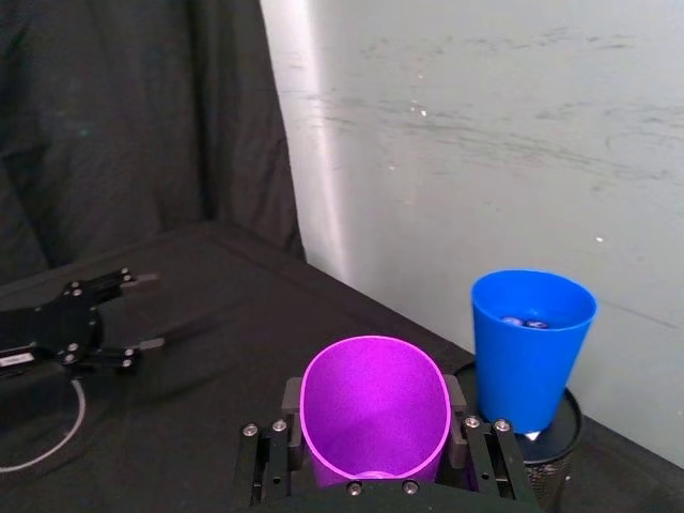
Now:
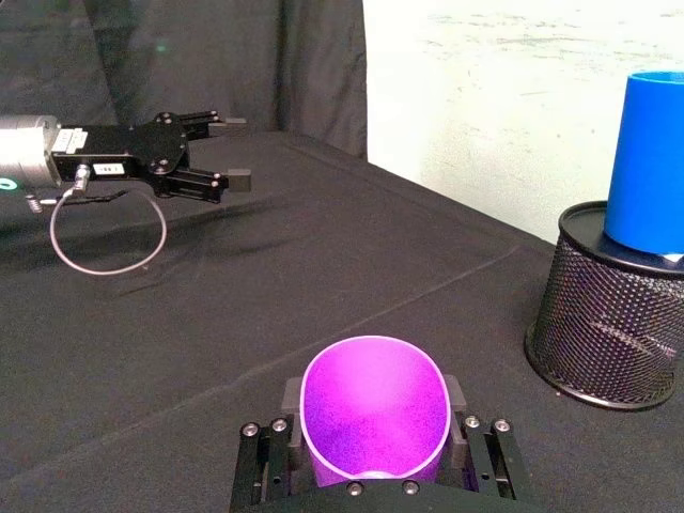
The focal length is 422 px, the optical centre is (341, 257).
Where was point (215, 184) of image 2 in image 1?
[128, 363]
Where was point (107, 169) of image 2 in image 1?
[14, 360]
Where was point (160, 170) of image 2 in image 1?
[70, 358]
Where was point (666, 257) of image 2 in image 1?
[527, 435]
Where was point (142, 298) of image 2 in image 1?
[64, 478]
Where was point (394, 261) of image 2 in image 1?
hidden
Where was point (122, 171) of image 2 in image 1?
[30, 358]
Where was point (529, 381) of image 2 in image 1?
out of view
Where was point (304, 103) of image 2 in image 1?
[231, 188]
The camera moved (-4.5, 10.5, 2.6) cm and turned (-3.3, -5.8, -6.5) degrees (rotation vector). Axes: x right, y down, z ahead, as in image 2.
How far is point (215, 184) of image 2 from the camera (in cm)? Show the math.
In image 1: (128, 363)
Lens distortion: small
With the camera's turn undone = (128, 363) rotated by (3.3, 5.8, 6.5) degrees = (173, 312)
Shift in y = 312 - 184 = 128 px
Pixels from centre = 312 - 257 = 55 px
Depth = (focal length * move down - pixels from centre * move ahead) / shift = (422 * 10.5 - 55 * 2.6) / 128 = (4431 - 143) / 128 = 4288 / 128 = 33.5 cm
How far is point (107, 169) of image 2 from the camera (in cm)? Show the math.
In image 1: (14, 360)
Lens distortion: small
With the camera's turn undone = (14, 360) rotated by (3.3, 5.8, 6.5) degrees = (73, 296)
Shift in y = 296 - 169 = 127 px
Pixels from centre = 296 - 257 = 39 px
Depth = (focal length * move down - pixels from centre * move ahead) / shift = (422 * 10.5 - 39 * 2.6) / 127 = (4431 - 101.4) / 127 = 4329.6 / 127 = 34.1 cm
